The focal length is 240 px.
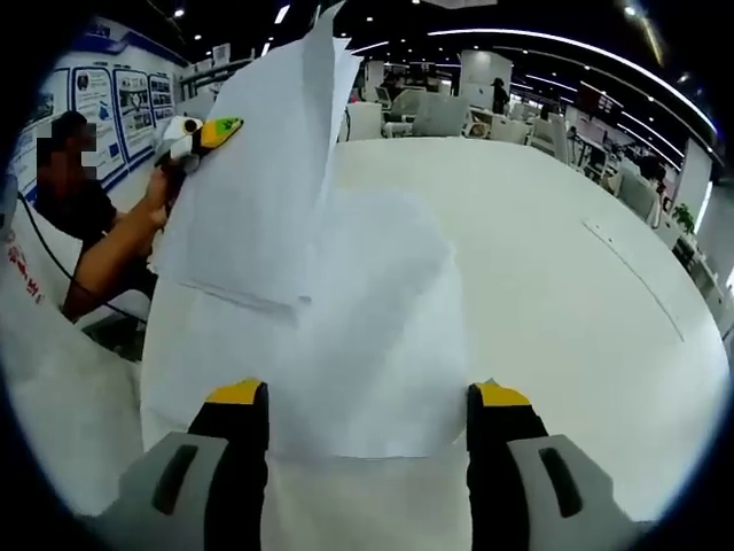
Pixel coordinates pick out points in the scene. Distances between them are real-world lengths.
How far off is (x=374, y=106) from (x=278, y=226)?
6.651ft

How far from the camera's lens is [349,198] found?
10.71 inches

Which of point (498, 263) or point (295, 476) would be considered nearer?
point (295, 476)

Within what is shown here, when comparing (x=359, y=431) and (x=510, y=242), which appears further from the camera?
(x=510, y=242)

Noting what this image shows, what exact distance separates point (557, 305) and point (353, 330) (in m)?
0.17

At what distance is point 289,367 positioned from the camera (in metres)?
0.13

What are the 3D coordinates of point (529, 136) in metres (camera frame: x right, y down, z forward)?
(2.254, -1.991, 2.364)

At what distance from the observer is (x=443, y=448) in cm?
9.4

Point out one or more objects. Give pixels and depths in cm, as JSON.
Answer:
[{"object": "matte white worktop", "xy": [552, 288], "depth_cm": 17.1}]

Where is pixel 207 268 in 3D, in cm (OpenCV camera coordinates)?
(-14.1, -0.9, 17.8)

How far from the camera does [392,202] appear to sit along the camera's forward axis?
0.866 feet

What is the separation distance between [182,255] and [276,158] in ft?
0.44

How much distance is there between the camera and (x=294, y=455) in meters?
0.09

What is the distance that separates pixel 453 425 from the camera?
0.10 metres

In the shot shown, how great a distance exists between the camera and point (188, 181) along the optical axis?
0.20 metres

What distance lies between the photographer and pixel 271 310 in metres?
0.15

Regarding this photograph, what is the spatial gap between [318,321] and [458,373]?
91mm

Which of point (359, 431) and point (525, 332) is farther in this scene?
point (525, 332)
